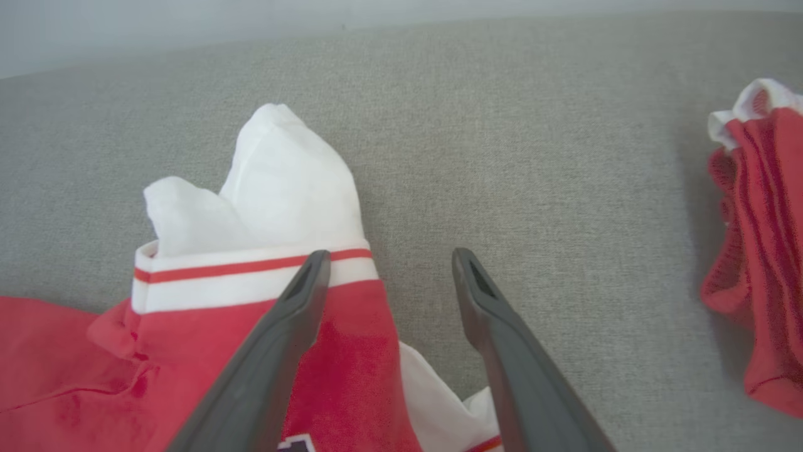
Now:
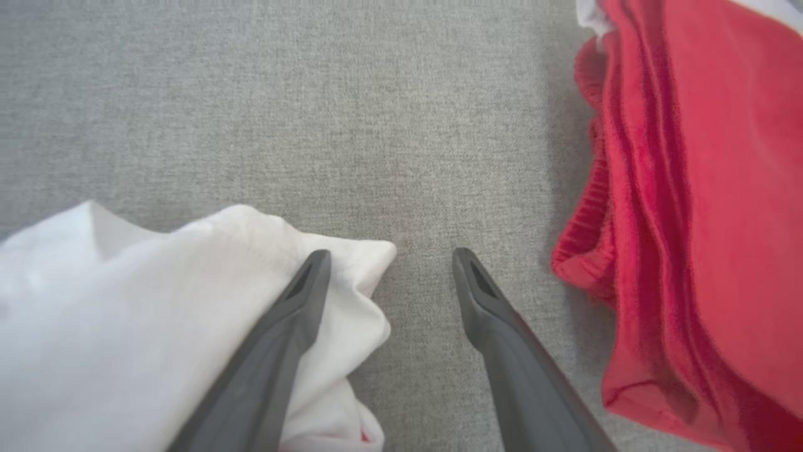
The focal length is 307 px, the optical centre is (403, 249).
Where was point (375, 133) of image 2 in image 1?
[564, 206]
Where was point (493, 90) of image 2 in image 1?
[643, 176]
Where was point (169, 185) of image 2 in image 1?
[435, 236]
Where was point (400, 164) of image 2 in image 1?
[583, 226]
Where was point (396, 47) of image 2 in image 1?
[572, 149]
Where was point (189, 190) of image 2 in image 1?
[448, 239]
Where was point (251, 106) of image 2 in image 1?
[481, 188]
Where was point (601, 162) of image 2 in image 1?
[735, 229]
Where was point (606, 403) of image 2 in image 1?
[748, 394]
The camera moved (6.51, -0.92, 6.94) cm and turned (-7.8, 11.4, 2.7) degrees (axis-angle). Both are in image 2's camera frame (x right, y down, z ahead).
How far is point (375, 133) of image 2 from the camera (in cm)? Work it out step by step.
In image 1: (564, 206)
Lens distortion: small
Without the rotation = (564, 206) rotated by (7.8, -11.4, -2.7) degrees = (493, 161)
Parallax in x = 493 − 375 = 118 px
Pixels from centre = 493 − 403 = 90 px
Depth = (focal length × move right − pixels from centre × move ahead) ÷ parallax = (307 × 6.51 − 90 × 6.94) ÷ 118 = (1998.57 − 624.6) ÷ 118 = 1373.97 ÷ 118 = 11.6 cm
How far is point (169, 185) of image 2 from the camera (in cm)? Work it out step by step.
In image 1: (435, 236)
Lens distortion: small
Without the rotation = (435, 236) rotated by (7.8, -11.4, -2.7) degrees = (372, 193)
Parallax in x = 372 − 169 = 203 px
Pixels from centre = 372 − 403 = -31 px
Depth = (focal length × move right − pixels from centre × move ahead) ÷ parallax = (307 × 6.51 − (-31) × 6.94) ÷ 203 = (1998.57 − (-215.14)) ÷ 203 = 2213.71 ÷ 203 = 10.9 cm
